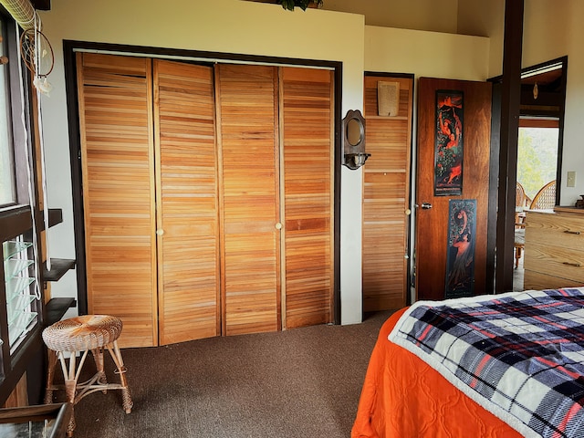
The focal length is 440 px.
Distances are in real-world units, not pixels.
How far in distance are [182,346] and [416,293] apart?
6.72 ft

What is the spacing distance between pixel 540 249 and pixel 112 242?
2.78 meters

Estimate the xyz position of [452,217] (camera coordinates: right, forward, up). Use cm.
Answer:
(140, 384, 1)

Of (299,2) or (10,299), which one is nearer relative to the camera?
(10,299)

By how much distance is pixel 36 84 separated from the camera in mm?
1812

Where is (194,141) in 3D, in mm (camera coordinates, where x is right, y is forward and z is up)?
(-654, 2953, 519)

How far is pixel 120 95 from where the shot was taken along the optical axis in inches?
109

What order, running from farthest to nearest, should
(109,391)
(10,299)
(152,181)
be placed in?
(152,181), (109,391), (10,299)

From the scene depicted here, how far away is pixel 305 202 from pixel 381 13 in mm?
2032

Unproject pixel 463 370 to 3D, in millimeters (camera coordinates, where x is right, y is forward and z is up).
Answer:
(497, 1273, -438)

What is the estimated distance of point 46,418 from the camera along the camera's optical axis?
95cm

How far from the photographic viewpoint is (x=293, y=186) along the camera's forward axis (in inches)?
125

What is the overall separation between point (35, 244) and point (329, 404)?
1645 millimetres

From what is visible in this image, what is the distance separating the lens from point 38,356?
7.61 feet

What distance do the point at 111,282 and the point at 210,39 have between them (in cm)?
172

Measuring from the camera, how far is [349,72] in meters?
3.23

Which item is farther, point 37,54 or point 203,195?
point 203,195

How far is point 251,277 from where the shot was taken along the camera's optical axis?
124 inches

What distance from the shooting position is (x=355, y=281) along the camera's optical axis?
3383mm

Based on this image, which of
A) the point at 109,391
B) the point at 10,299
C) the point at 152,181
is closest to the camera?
the point at 10,299

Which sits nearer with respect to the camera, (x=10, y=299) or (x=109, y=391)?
(x=10, y=299)

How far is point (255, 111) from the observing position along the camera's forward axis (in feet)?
10.1

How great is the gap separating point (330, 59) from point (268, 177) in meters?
0.97
